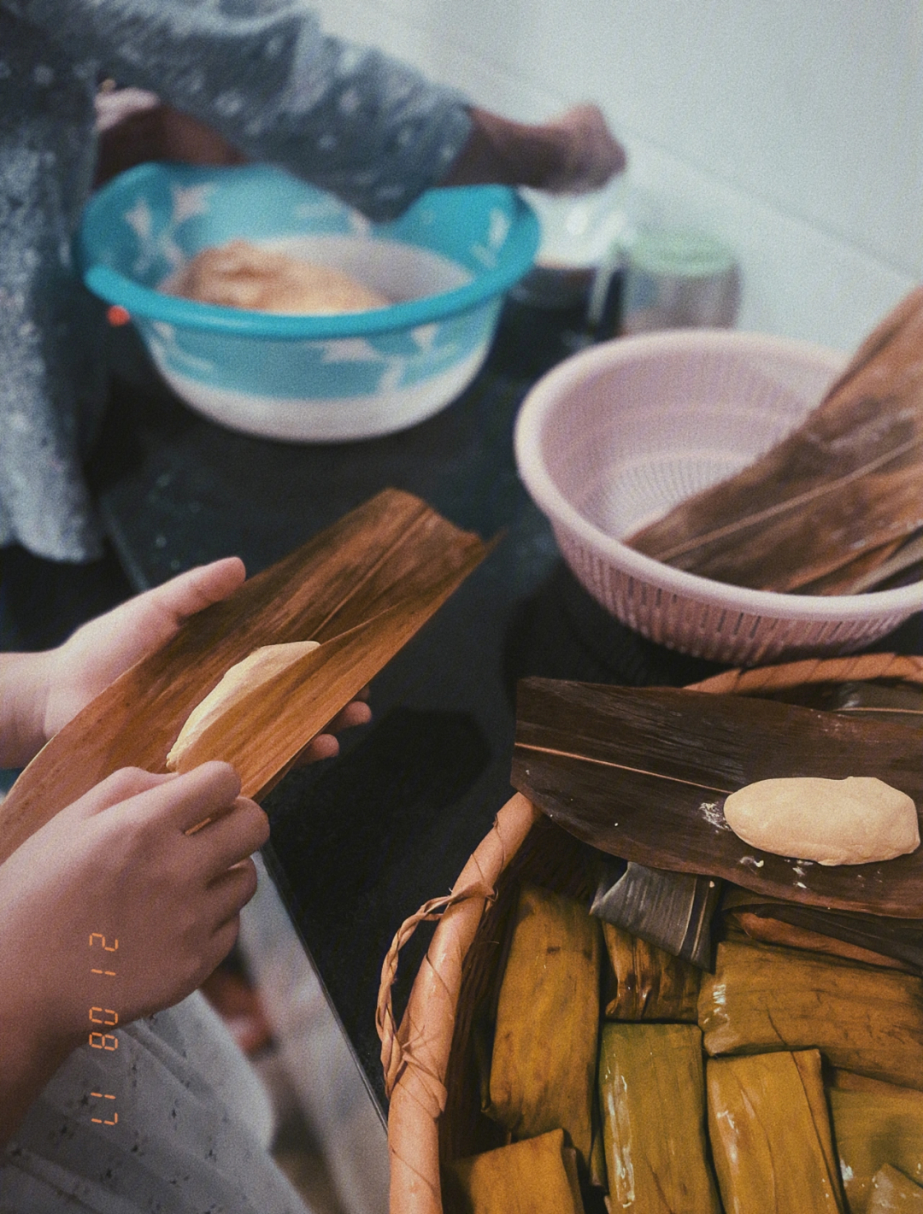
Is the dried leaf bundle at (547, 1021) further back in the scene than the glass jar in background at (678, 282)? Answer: Nope.
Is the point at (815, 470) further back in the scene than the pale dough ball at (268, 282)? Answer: Nope.
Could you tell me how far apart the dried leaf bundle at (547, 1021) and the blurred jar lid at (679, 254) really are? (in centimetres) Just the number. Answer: 60.2
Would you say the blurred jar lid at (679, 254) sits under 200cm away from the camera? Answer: Yep.
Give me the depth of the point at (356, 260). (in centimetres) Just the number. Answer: 83.9
